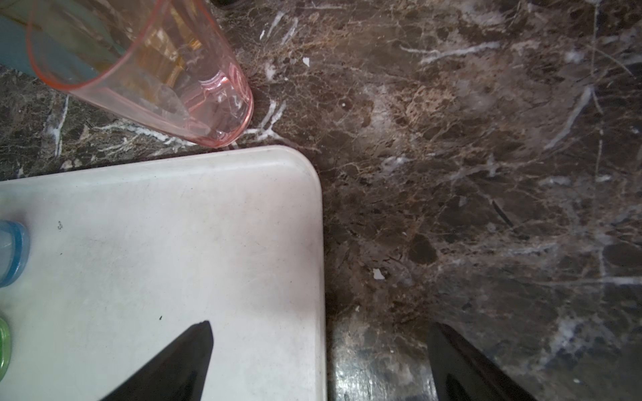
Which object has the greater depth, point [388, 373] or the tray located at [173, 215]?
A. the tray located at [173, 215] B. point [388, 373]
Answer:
A. the tray located at [173, 215]
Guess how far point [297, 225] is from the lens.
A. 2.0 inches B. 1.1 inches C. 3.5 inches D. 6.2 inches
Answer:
D. 6.2 inches
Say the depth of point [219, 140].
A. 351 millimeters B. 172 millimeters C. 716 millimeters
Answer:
B. 172 millimeters
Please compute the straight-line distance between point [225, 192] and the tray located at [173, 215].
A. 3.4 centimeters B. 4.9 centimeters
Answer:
B. 4.9 centimeters
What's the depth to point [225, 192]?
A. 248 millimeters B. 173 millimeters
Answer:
B. 173 millimeters
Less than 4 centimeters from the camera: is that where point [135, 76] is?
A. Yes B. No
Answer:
B. No
